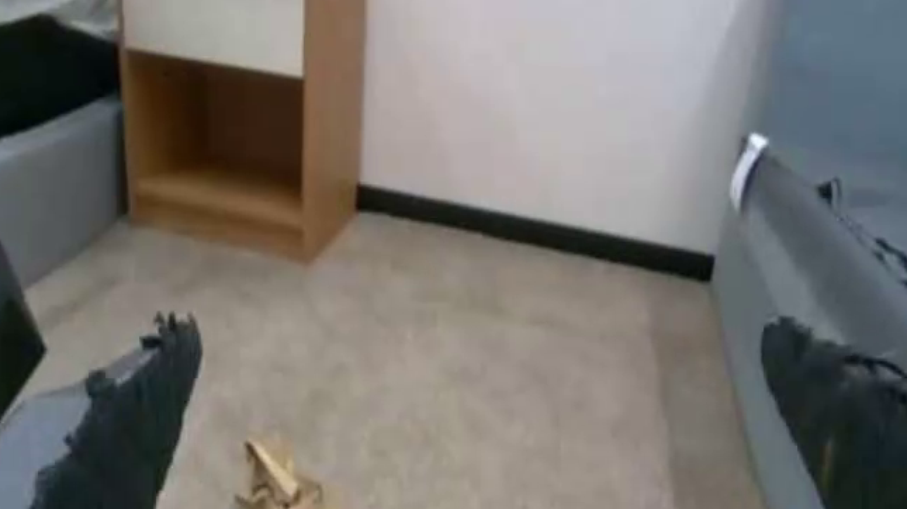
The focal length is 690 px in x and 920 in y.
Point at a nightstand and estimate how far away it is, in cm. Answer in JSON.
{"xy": [241, 33], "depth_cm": 126.3}
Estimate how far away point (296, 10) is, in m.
1.23
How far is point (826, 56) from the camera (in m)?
1.21
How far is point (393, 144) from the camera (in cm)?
159.8
